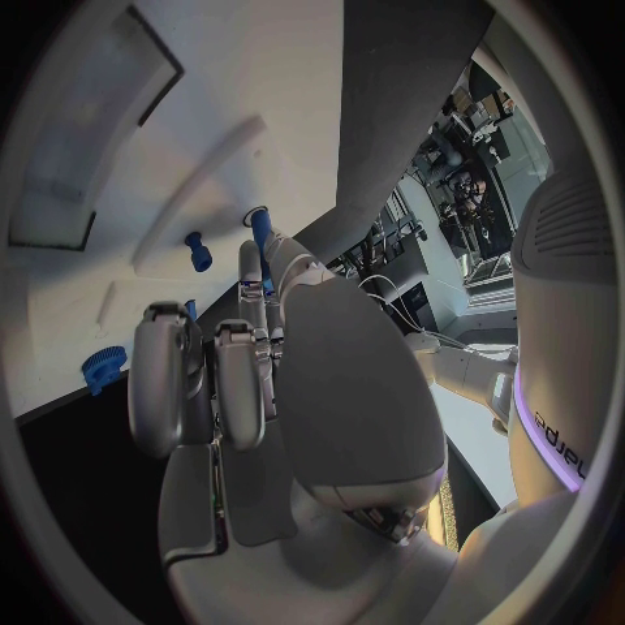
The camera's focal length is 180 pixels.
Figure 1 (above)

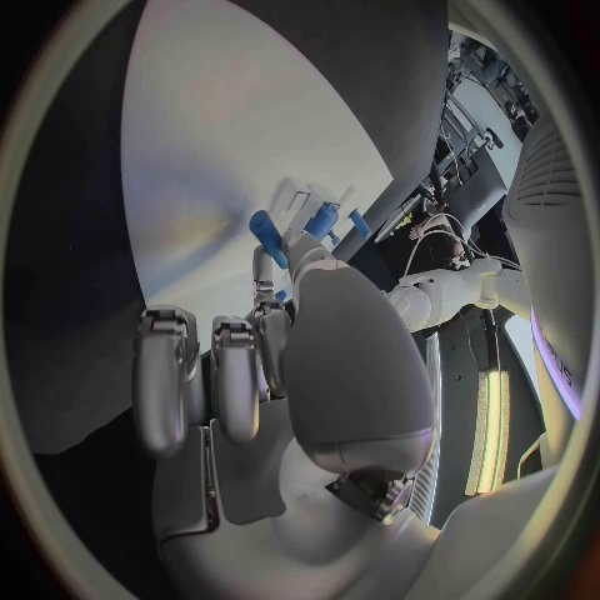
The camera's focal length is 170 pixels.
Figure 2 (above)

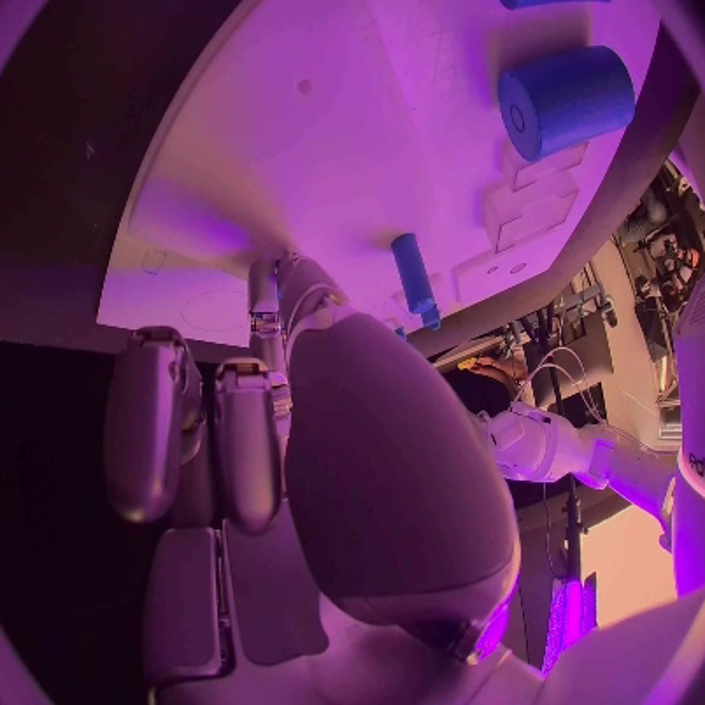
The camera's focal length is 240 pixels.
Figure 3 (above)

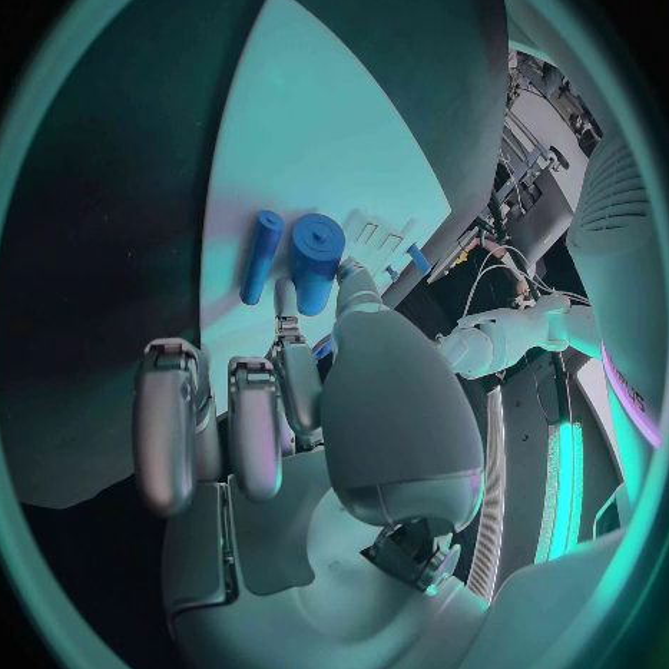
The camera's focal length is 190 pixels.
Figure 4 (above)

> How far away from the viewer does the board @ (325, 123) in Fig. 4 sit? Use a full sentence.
In camera coordinates, the board @ (325, 123) in Fig. 4 has a depth of 73 millimetres.
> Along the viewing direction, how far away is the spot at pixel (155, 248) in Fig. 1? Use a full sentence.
The camera is separated from the spot at pixel (155, 248) in Fig. 1 by 84 millimetres.
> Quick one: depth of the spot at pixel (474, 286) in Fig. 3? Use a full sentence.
Along the camera's viewing axis, the spot at pixel (474, 286) in Fig. 3 is 261 millimetres out.
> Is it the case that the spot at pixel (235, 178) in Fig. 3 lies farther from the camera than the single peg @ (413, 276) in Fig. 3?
No
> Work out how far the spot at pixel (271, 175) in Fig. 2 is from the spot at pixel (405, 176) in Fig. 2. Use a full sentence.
The segment joining the spot at pixel (271, 175) in Fig. 2 and the spot at pixel (405, 176) in Fig. 2 has a length of 402 millimetres.
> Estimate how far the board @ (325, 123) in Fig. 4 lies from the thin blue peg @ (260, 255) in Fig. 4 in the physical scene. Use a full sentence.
Measured in 3D, the distance from the thin blue peg @ (260, 255) in Fig. 4 to the board @ (325, 123) in Fig. 4 is 64 millimetres.
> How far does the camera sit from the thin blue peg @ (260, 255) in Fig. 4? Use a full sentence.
The z-distance from the camera to the thin blue peg @ (260, 255) in Fig. 4 is 94 millimetres.
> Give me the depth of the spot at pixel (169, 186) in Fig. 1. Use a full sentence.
The camera sees the spot at pixel (169, 186) in Fig. 1 at a depth of 63 millimetres.
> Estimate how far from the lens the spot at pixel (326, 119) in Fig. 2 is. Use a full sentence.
The estimated depth of the spot at pixel (326, 119) in Fig. 2 from the camera is 92 millimetres.
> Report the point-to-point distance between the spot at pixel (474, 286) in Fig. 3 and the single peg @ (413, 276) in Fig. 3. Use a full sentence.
The spot at pixel (474, 286) in Fig. 3 and the single peg @ (413, 276) in Fig. 3 are 175 millimetres apart.
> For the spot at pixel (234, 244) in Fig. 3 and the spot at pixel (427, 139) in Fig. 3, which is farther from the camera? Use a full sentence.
Out of the spot at pixel (234, 244) in Fig. 3 and the spot at pixel (427, 139) in Fig. 3, the one further from the camera is the spot at pixel (234, 244) in Fig. 3.
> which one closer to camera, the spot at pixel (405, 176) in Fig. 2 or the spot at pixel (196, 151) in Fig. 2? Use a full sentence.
Of the spot at pixel (405, 176) in Fig. 2 and the spot at pixel (196, 151) in Fig. 2, the one in front from the camera's view is the spot at pixel (196, 151) in Fig. 2.
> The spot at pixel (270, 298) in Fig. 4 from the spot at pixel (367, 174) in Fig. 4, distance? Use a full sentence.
In the real scene, the spot at pixel (270, 298) in Fig. 4 and the spot at pixel (367, 174) in Fig. 4 are separated by 109 millimetres, point to point.
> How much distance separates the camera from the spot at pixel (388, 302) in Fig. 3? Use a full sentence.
The distance between the camera and the spot at pixel (388, 302) in Fig. 3 comes out to 245 millimetres.
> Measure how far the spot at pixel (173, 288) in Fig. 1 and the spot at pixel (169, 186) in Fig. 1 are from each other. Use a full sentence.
The 3D distance between the spot at pixel (173, 288) in Fig. 1 and the spot at pixel (169, 186) in Fig. 1 comes to 96 millimetres.
